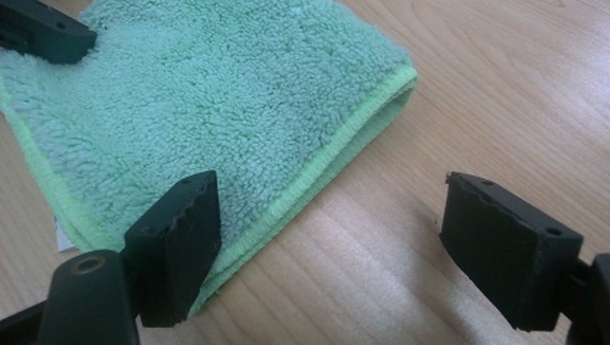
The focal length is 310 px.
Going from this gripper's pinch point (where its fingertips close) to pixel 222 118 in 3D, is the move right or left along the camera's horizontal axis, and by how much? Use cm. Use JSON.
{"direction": "left", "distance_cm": 3.5}

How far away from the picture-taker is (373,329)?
0.094 metres

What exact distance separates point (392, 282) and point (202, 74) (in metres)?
0.095

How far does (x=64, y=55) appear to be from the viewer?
0.386ft

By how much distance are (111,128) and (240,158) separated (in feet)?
0.152

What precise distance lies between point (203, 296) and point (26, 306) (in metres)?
0.058

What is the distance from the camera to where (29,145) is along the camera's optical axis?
9.7 cm

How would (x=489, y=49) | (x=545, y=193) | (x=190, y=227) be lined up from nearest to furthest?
(x=190, y=227), (x=545, y=193), (x=489, y=49)

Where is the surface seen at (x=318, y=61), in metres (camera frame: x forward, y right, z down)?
(0.098, 0.004, -0.035)

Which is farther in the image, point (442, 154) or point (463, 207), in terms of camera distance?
point (442, 154)

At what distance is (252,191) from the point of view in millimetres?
89

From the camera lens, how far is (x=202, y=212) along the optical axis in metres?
0.075

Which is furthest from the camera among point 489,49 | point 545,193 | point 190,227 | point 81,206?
point 489,49

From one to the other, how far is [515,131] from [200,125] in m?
0.120

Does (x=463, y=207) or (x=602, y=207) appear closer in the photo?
(x=463, y=207)

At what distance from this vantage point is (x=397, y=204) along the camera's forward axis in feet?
0.365

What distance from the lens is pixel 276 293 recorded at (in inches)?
3.89

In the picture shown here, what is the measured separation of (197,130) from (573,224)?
131 mm

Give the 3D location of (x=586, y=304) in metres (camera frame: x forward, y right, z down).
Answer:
(0.057, 0.052, 0.024)

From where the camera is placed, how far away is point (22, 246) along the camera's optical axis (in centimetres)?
10.7

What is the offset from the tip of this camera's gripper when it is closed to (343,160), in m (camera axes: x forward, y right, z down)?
(-0.003, 0.005, -0.011)

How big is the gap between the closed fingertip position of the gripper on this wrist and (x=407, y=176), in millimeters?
30

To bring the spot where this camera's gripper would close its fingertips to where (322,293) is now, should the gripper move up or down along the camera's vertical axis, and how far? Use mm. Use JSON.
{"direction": "down", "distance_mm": 32}

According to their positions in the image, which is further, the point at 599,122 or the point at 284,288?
the point at 599,122

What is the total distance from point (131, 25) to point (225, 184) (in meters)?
0.086

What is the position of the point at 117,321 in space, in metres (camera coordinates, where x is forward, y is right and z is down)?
(0.047, -0.029, 0.023)

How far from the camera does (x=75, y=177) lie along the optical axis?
0.093m
